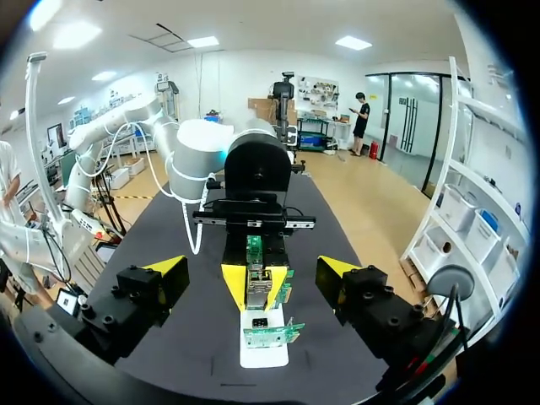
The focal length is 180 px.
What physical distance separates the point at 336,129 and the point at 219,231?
432.0cm

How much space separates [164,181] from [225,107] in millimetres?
2134

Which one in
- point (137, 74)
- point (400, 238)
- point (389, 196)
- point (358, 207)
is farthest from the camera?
point (137, 74)

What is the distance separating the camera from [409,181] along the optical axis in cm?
261.2

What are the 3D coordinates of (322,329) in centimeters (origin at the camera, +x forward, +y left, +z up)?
(24.4, -11.6, -24.3)

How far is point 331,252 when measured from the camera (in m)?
0.42

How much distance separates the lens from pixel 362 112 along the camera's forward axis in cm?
322.5

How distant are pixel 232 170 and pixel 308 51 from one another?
4.43m

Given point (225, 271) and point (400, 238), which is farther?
point (400, 238)

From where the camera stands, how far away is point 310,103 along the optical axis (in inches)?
141.19

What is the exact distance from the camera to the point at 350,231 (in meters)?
1.53

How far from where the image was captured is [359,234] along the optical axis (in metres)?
1.48

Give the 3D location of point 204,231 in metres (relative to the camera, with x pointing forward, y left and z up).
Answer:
(0.492, 0.157, -0.100)

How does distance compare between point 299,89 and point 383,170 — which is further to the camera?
point 299,89

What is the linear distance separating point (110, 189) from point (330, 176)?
3663 millimetres

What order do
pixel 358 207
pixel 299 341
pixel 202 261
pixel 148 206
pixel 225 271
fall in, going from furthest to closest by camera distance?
pixel 358 207, pixel 148 206, pixel 202 261, pixel 299 341, pixel 225 271

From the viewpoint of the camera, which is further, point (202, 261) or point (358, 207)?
point (358, 207)

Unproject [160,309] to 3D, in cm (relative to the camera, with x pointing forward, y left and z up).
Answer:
(6.3, 4.7, -5.3)

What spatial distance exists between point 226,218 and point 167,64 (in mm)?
4593

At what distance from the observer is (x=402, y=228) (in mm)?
1505

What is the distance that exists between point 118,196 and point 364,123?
16.400 ft

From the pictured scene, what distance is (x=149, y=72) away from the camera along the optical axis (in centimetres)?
289.4

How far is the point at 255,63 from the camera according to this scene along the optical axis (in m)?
3.07
